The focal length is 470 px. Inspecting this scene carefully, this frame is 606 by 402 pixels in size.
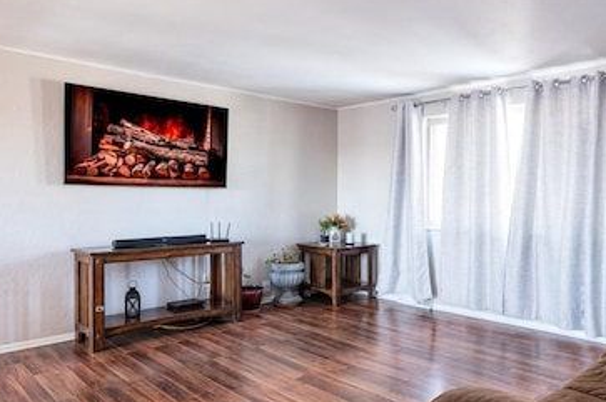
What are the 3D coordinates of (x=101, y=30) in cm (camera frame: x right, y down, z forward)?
(-130, -113, 341)

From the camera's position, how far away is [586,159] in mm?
3538

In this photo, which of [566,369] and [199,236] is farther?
[199,236]

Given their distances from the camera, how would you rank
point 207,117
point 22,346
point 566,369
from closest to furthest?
point 566,369 → point 22,346 → point 207,117

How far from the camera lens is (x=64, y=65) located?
4.17 m

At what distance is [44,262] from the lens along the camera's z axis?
13.5 feet

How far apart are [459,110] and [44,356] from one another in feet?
13.3

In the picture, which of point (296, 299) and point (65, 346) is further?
point (296, 299)

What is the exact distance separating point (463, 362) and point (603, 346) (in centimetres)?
123

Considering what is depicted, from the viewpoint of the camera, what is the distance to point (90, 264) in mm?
3816

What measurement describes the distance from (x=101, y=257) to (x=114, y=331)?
23.7 inches

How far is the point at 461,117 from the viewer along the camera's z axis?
4.49 m

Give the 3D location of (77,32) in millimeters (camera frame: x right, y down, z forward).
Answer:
(-1475, -1129, 3475)

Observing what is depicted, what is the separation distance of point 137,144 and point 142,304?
4.73ft

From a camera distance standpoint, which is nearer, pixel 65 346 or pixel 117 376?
pixel 117 376

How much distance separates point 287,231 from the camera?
5546 millimetres

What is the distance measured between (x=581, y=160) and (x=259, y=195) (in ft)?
10.7

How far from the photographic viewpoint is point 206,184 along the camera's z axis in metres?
4.87

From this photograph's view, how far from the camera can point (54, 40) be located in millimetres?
3702

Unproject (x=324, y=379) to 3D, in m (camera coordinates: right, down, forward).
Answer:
(0.16, 1.16, 3.04)

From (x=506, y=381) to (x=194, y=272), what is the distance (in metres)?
3.10

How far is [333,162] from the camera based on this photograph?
595 centimetres

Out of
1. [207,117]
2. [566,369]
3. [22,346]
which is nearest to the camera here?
[566,369]
